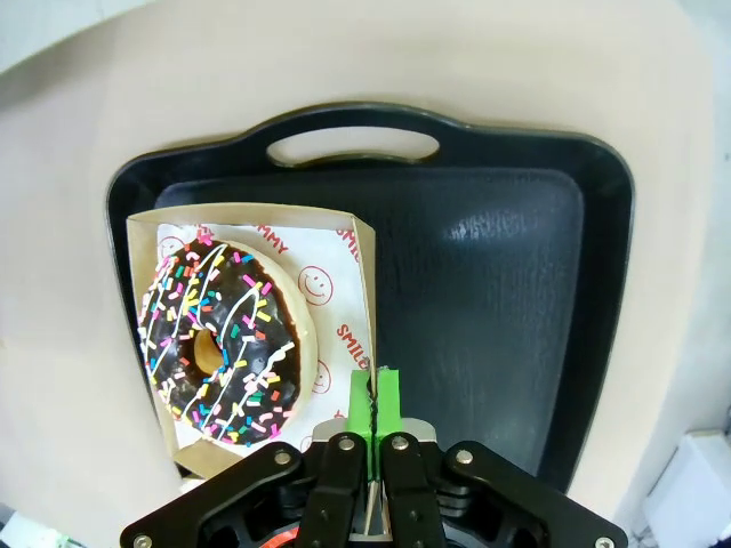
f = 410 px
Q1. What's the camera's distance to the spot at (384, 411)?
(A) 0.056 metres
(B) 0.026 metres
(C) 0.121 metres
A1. C

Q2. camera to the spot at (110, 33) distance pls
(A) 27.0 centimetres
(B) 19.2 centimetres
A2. B

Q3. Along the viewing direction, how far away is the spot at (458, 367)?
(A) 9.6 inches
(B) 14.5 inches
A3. A

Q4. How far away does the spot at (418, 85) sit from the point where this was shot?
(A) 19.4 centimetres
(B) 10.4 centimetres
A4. A

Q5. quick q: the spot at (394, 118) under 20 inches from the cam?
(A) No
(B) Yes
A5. B

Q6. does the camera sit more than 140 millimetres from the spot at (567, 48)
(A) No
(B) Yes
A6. B

